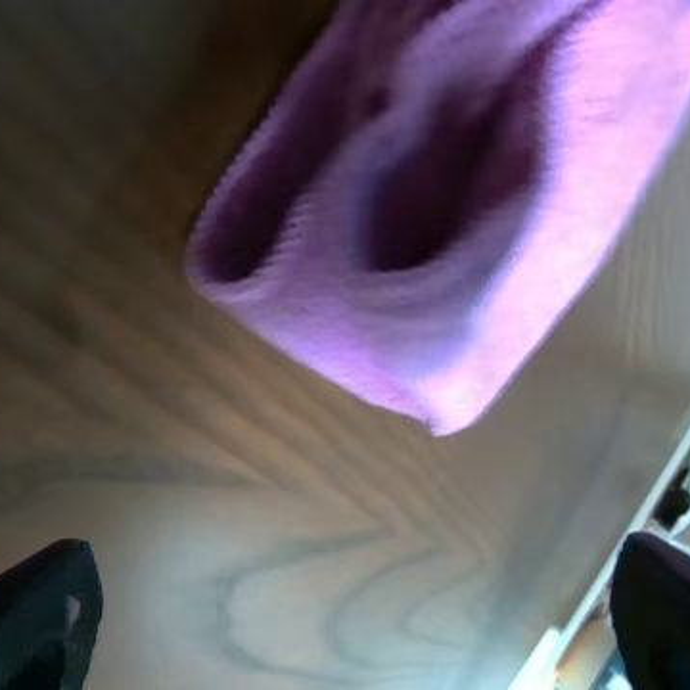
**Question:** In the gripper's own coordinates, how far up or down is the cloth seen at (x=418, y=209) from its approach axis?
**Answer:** up 4.5 centimetres

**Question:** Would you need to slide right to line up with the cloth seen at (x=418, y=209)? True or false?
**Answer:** true

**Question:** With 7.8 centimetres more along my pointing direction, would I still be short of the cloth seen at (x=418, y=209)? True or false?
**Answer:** false

